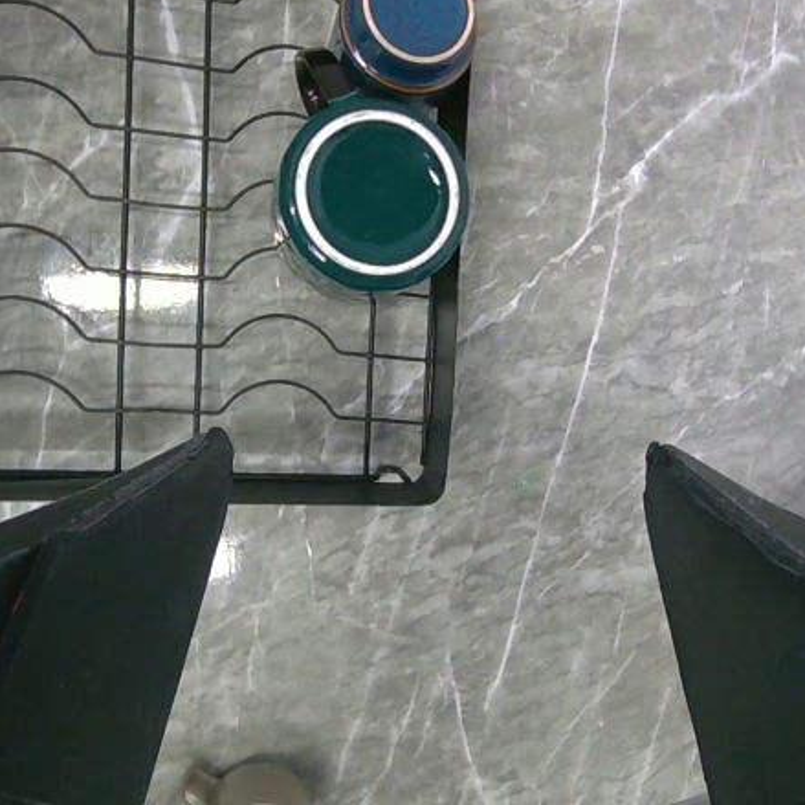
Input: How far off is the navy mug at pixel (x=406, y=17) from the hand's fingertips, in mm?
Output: 234 mm
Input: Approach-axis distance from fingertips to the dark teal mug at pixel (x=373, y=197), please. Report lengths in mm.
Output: 167 mm
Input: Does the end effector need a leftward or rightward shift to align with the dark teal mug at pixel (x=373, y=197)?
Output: Left
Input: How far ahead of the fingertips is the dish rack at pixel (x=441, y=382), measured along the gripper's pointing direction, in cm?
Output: 15.6 cm
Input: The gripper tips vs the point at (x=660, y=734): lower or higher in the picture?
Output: Higher
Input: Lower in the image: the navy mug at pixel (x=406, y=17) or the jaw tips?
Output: The jaw tips
